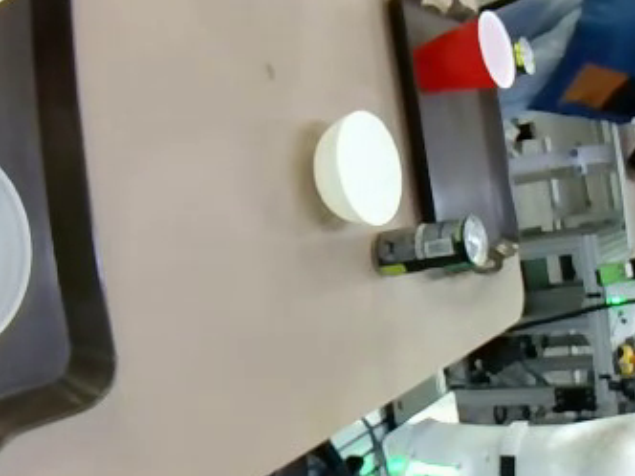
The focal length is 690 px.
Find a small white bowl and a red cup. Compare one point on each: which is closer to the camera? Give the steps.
Small white bowl: at (358, 174), depth ≈ 65.0 cm
Red cup: at (469, 56), depth ≈ 85.4 cm
Compare the depths: 65.0 < 85.4
Closer: small white bowl
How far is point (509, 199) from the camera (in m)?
1.086
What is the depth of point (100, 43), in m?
0.459
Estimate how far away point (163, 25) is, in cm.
51.3
